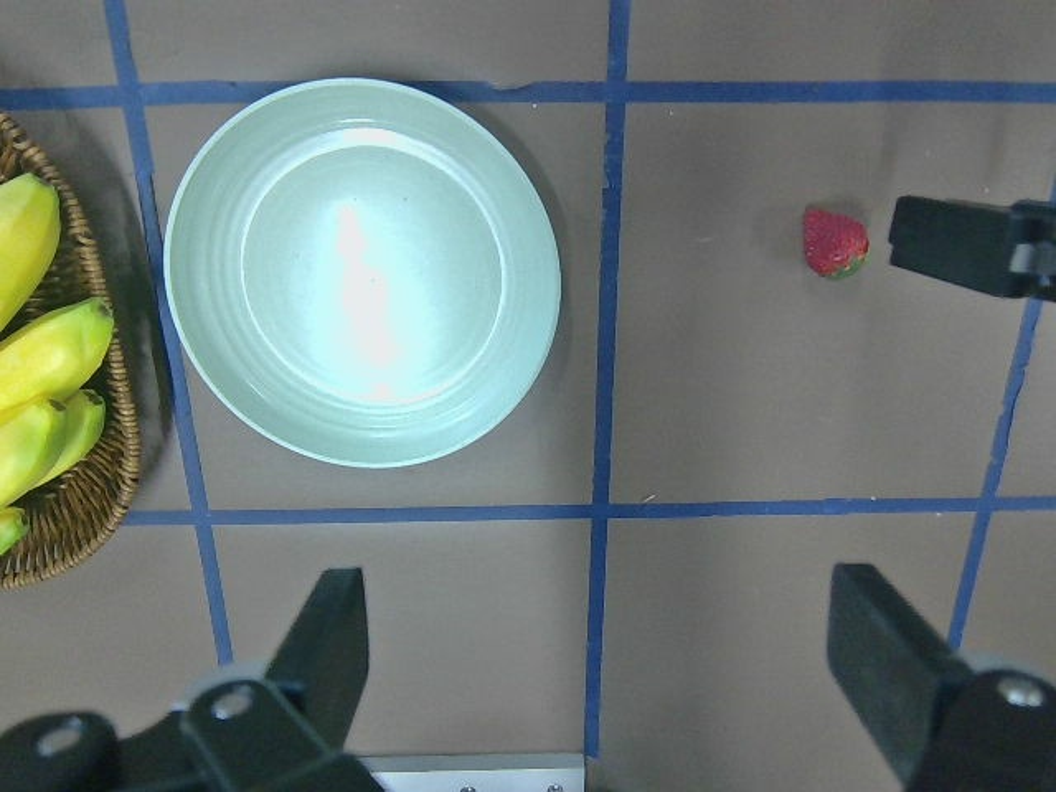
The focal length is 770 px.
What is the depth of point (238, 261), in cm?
39.6
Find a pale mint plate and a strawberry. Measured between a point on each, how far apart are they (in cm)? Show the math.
Pale mint plate: at (365, 271), depth ≈ 40.4 cm
Strawberry: at (834, 238), depth ≈ 38.8 cm
Offset across the image ≈ 23.9 cm
Depth offset = 40.4 - 38.8 = 1.6 cm
Total distance = √(offset across the image² + depth offset²) = √(23.9² + 1.6²) = 24.0 cm
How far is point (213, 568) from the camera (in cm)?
47.4
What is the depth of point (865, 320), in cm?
43.0
